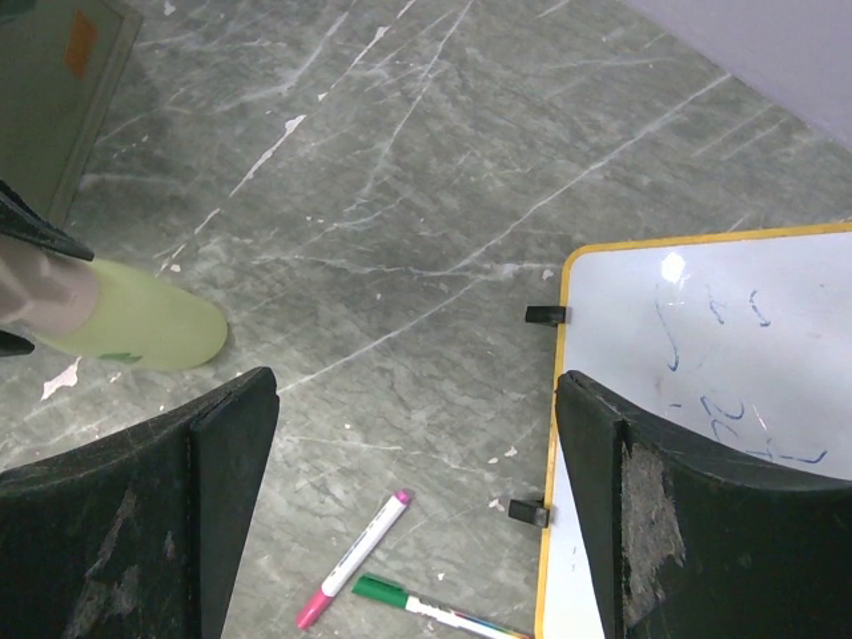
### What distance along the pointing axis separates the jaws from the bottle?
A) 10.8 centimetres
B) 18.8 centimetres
A

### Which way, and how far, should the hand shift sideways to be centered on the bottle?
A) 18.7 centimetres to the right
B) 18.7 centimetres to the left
B

